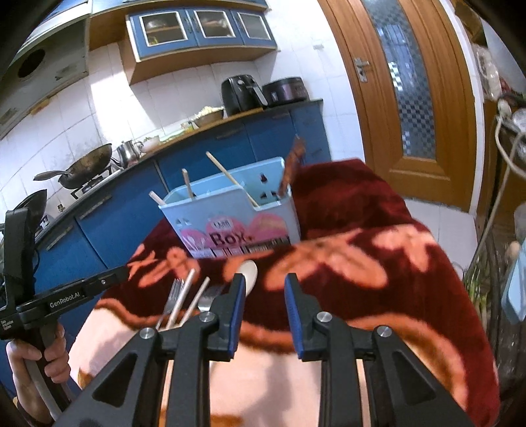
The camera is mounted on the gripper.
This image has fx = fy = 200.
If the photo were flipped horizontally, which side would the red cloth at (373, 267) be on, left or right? left
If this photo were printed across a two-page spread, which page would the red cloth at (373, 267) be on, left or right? right
